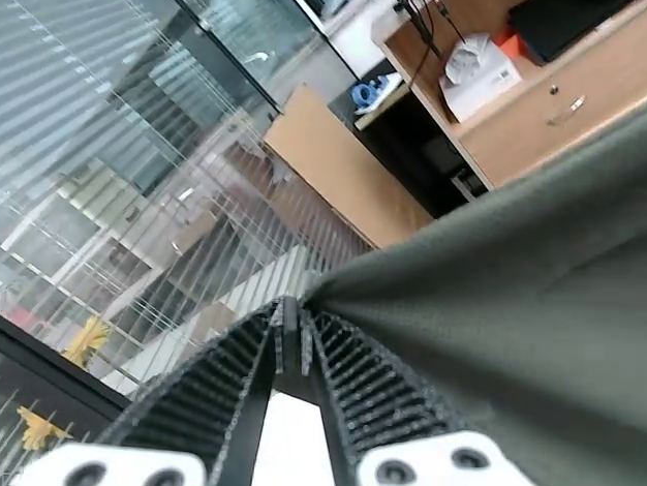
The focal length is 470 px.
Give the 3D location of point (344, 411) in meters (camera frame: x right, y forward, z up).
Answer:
(0.004, 0.088, -0.031)

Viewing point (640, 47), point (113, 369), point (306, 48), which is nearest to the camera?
point (113, 369)

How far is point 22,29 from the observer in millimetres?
874

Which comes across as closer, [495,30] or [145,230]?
[145,230]

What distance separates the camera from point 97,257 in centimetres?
82.3

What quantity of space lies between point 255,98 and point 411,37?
52.8 centimetres

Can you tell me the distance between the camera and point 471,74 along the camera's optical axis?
143.8 centimetres

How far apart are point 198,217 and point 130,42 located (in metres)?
0.447

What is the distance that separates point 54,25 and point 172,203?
1.389 feet

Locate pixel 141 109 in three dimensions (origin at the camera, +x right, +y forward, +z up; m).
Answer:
(-0.407, 1.040, 0.299)

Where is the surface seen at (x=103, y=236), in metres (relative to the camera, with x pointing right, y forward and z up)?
(-0.400, 0.850, 0.012)

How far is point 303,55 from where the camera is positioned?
1.732 m

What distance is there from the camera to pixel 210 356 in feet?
0.332

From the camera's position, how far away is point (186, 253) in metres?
0.984

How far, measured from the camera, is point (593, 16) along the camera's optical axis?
1267 millimetres

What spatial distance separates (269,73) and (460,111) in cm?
61.4

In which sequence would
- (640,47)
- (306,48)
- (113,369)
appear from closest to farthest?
(113,369) < (640,47) < (306,48)

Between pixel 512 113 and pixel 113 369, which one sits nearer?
pixel 113 369

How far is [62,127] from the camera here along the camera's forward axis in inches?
34.12

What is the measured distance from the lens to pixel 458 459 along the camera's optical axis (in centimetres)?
7.4

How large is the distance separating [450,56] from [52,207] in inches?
50.24

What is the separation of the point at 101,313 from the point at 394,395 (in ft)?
2.653

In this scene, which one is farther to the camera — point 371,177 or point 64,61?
point 371,177
